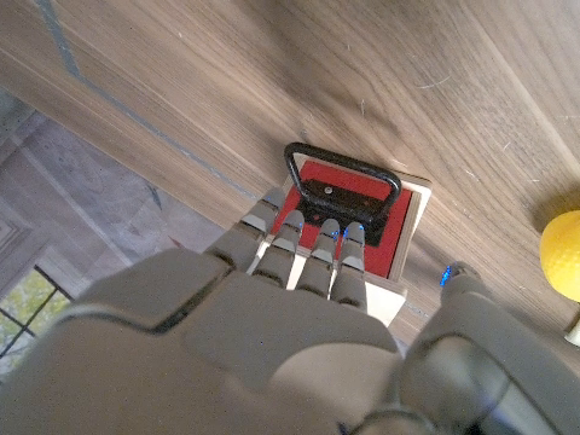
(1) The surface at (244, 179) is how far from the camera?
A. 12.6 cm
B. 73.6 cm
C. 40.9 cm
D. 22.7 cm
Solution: C
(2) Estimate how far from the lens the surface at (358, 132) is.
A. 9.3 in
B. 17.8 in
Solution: A
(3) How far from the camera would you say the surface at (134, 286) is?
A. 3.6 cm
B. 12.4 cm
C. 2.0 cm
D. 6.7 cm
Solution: D
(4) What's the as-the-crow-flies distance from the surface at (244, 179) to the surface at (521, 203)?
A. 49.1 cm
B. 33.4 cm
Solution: B
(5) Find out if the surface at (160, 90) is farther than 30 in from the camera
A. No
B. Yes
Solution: A
